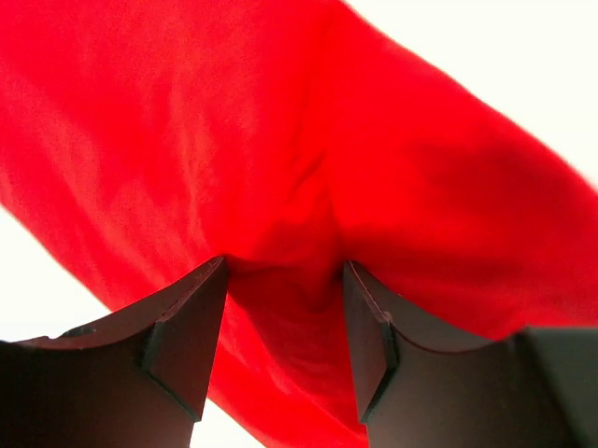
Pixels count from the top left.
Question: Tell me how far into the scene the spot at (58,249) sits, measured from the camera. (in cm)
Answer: 21.1 centimeters.

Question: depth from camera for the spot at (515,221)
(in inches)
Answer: 4.7 inches.

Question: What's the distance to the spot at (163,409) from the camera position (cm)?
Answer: 8.3 centimeters.

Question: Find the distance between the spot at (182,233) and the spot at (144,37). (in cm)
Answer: 8.2 centimeters.

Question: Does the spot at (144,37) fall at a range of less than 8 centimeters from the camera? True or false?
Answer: False.

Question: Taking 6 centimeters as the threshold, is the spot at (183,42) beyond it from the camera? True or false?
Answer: True.

